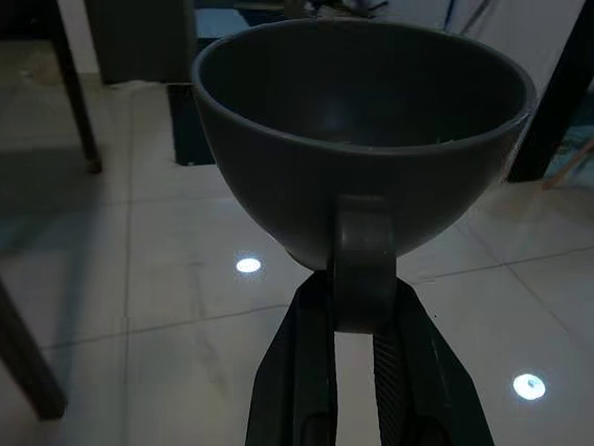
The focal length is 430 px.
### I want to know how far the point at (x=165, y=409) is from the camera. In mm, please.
Roughly 866 mm

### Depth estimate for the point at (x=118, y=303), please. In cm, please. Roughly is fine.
Roughly 105 cm

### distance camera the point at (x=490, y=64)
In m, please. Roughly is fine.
Roughly 0.13 m

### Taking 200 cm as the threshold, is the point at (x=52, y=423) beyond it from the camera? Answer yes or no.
No

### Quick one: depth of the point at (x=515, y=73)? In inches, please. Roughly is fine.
Roughly 5 in

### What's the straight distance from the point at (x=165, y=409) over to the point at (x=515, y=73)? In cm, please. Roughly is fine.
Roughly 92 cm

